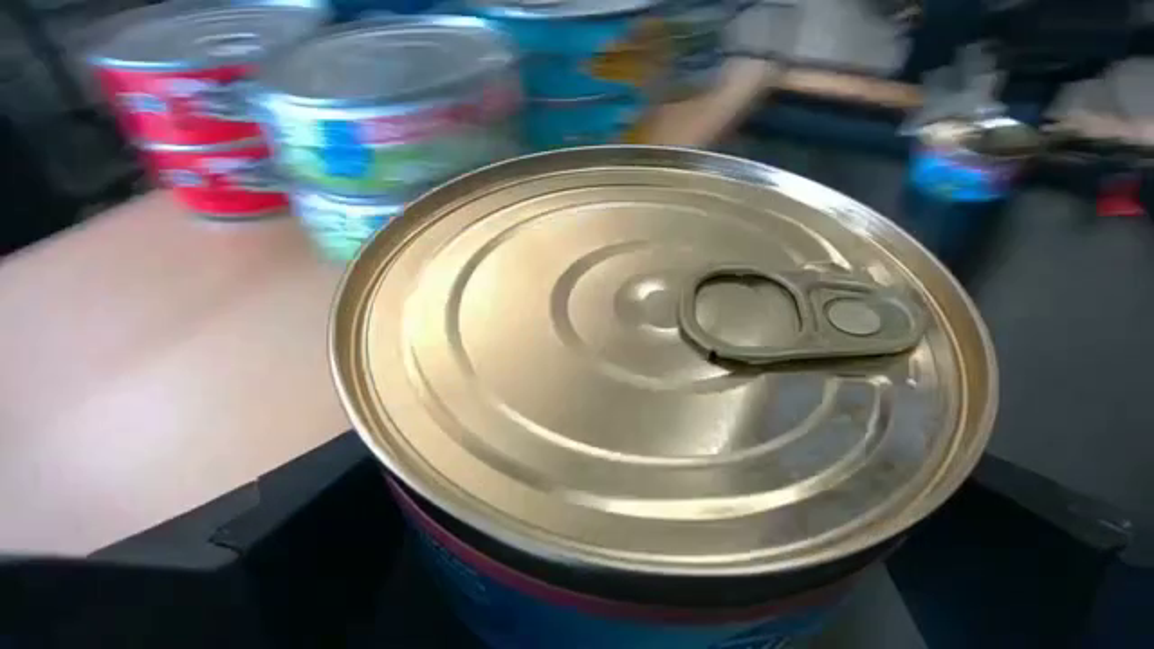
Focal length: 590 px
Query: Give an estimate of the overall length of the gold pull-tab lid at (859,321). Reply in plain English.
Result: It comes to about 3.3 cm.
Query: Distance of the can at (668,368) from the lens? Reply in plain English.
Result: Its depth is about 7.5 cm.
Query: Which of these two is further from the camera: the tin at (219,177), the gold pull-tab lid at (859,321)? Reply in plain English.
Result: The tin is further away.
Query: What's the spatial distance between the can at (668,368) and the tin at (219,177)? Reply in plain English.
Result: My estimate is 21.2 cm.
